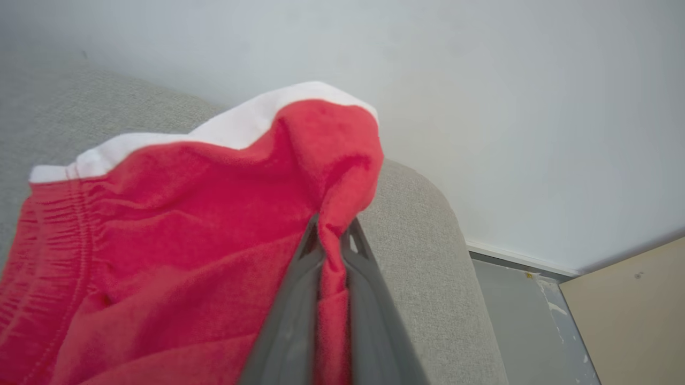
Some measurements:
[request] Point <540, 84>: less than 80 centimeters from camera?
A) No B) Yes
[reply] B
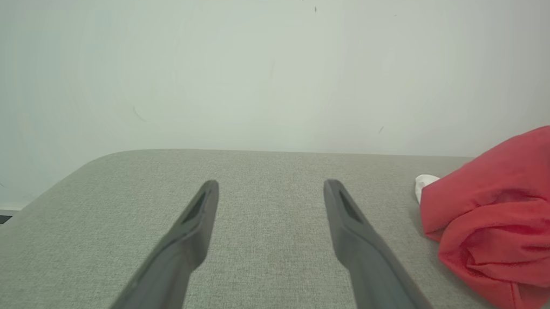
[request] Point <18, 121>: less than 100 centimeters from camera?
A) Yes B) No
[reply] A
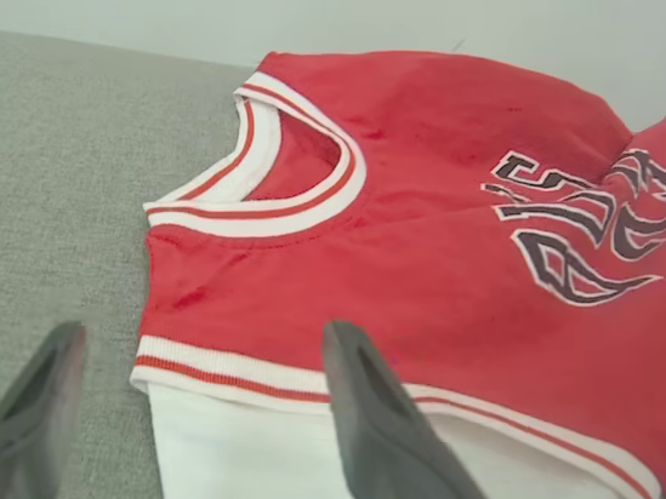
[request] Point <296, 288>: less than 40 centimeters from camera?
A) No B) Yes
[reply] B
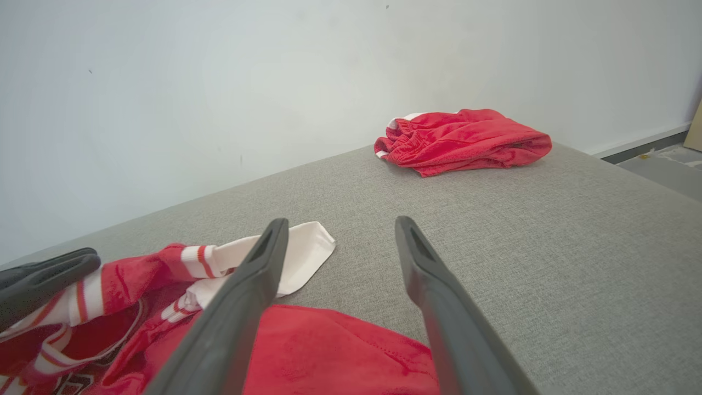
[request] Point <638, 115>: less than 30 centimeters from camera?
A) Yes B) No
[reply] B
